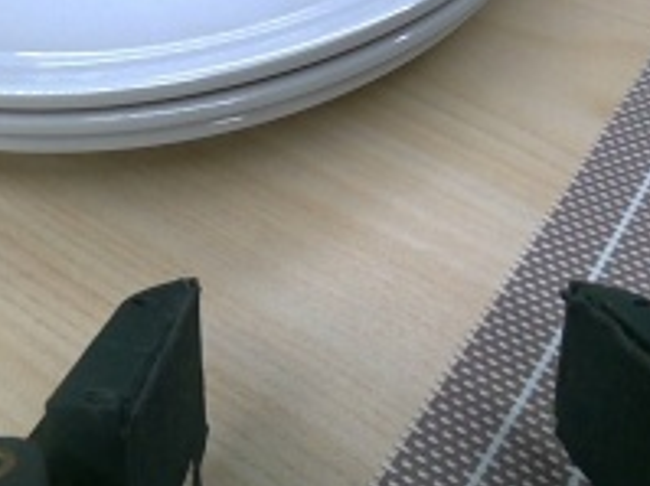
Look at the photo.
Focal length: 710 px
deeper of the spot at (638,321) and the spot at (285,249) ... The spot at (285,249).
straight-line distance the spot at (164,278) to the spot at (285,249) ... 2.3 centimetres.
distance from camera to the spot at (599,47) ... 16.3 centimetres.
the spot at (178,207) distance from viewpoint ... 13.9 centimetres.
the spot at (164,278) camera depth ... 13.0 centimetres.
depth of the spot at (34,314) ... 12.6 centimetres.
